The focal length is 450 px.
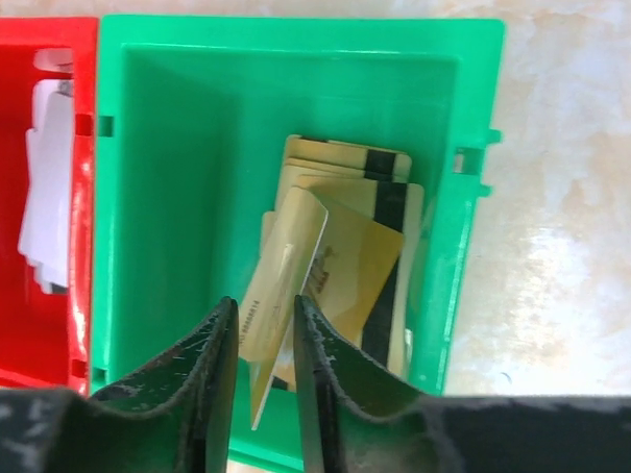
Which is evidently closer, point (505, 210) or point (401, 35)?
point (401, 35)

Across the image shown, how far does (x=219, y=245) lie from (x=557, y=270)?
14.8cm

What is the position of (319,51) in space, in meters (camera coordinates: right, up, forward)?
(0.001, 0.051, 0.125)

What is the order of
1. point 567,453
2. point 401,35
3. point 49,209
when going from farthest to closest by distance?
1. point 49,209
2. point 401,35
3. point 567,453

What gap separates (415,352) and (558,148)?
0.366 ft

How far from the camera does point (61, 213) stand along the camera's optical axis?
0.712 ft

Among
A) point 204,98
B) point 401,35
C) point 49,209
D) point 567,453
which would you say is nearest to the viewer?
point 567,453

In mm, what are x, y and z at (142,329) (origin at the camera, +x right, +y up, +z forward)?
(-66, -35, 165)

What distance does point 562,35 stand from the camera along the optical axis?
182 mm

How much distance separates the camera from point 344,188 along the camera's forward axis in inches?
7.66

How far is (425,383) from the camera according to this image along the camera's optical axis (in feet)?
0.426

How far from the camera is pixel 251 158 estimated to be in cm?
21.1

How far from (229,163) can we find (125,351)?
0.098m

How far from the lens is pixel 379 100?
0.189 m

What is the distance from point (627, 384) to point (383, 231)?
0.117 metres

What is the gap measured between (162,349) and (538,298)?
158 mm

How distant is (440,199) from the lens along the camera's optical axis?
0.403ft

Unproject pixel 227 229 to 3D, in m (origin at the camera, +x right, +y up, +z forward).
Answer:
(-0.043, 0.003, 0.217)

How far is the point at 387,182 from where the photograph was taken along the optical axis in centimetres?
19.0

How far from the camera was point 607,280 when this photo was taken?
0.189m

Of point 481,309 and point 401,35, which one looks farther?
point 481,309

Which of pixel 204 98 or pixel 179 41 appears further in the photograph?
pixel 204 98
